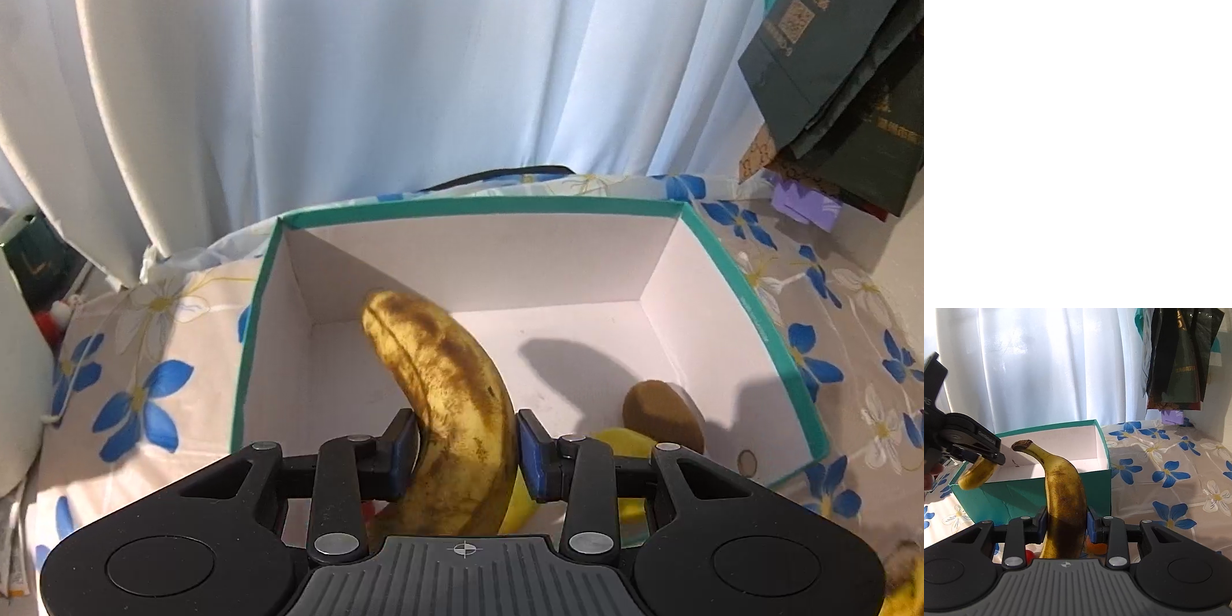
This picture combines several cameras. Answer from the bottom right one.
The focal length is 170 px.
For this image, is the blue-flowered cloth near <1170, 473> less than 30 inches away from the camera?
Yes.
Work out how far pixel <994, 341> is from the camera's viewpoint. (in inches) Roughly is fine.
About 17 inches.
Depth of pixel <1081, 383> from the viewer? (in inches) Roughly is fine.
I'd say 23 inches.
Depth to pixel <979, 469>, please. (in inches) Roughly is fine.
Approximately 8 inches.
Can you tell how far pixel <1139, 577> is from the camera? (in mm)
46 millimeters, roughly.
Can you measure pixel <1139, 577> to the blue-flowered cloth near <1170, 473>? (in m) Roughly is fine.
I'd say 0.39 meters.
